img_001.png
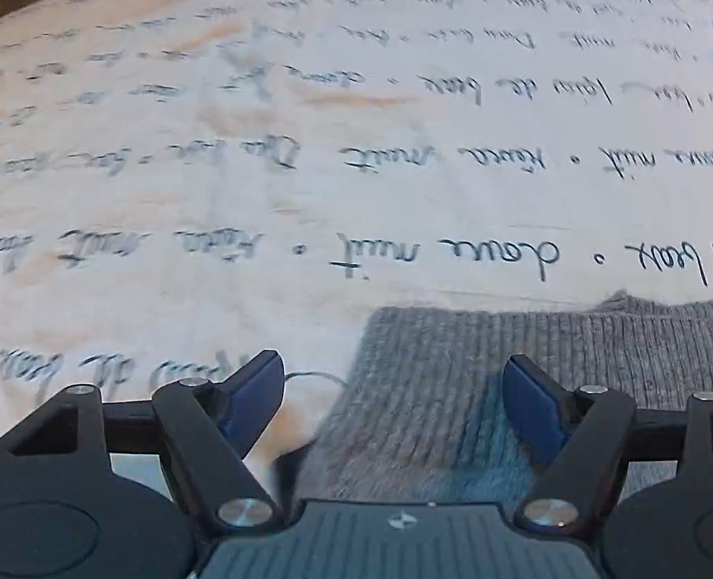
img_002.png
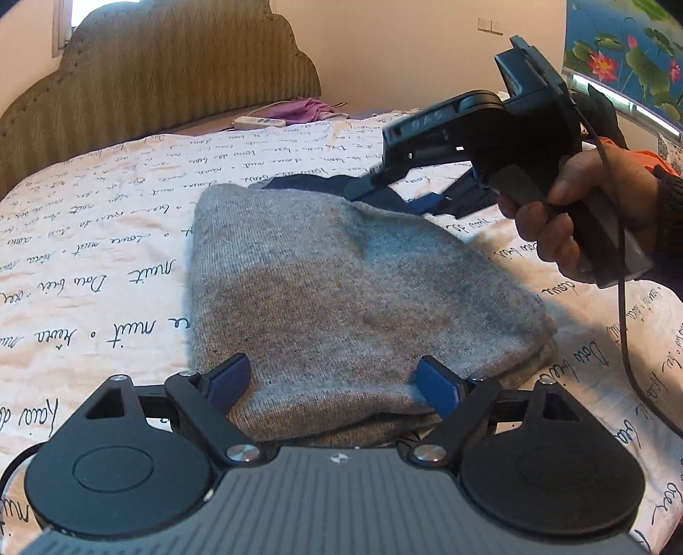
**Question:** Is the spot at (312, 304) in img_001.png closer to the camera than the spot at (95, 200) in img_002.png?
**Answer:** Yes.

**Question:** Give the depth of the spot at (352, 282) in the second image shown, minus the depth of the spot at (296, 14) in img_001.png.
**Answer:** -17.4 centimetres.

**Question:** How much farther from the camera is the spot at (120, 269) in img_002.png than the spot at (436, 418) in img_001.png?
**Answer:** 6.8 centimetres.

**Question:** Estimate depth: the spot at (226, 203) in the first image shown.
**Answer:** About 22.6 centimetres.

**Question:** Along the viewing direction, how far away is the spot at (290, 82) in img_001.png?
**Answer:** About 28.6 centimetres.

